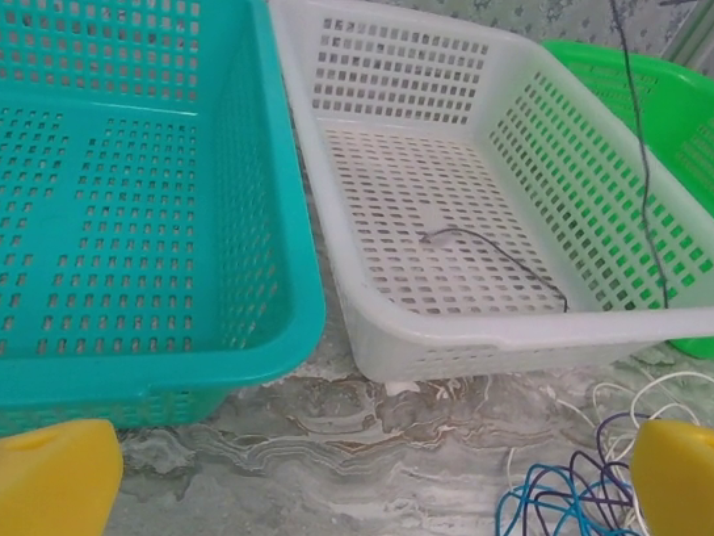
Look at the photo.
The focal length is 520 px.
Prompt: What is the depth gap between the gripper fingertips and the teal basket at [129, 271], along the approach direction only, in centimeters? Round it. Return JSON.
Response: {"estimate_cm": 20}

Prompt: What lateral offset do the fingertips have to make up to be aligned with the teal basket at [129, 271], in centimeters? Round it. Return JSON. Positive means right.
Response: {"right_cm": -15}

